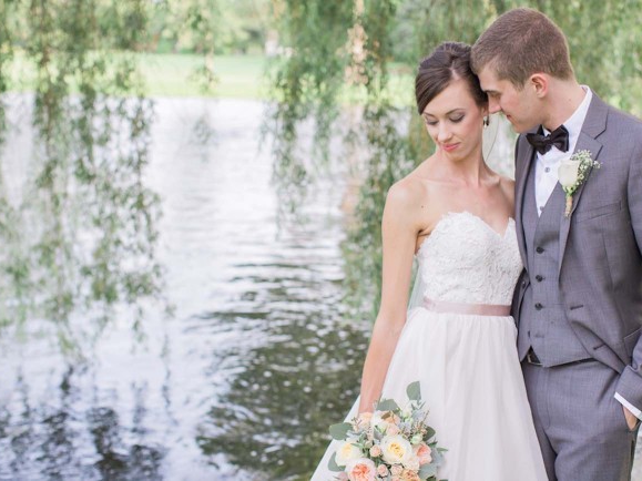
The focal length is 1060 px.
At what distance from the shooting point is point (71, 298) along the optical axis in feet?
19.1

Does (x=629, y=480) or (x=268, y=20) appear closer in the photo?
(x=629, y=480)

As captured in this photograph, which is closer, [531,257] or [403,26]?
[531,257]

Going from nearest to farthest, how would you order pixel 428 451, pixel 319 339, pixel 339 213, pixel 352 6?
1. pixel 428 451
2. pixel 352 6
3. pixel 319 339
4. pixel 339 213

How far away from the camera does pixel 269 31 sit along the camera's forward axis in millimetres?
5819

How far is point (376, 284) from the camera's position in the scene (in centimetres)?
549

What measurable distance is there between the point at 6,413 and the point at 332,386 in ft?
6.72

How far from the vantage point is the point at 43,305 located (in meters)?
5.93

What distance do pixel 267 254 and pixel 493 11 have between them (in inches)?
242

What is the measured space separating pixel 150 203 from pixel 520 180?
10.2ft

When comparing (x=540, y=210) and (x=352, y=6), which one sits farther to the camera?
(x=352, y=6)

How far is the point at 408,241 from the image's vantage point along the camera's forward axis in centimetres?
263

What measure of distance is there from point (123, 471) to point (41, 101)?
1950 mm

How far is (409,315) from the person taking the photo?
2766mm

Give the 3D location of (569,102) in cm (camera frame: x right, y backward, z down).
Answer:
(58, -248, -32)

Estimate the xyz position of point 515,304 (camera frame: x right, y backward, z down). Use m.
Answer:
(0.49, -2.69, 0.16)

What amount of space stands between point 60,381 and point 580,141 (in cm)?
498

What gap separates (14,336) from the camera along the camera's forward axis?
713cm

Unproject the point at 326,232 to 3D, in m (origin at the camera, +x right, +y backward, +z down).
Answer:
(0.06, -11.87, -0.09)

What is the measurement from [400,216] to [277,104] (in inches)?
124

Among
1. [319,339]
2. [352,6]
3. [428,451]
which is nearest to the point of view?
[428,451]

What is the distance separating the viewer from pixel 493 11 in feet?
15.8

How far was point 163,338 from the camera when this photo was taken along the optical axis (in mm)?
7834
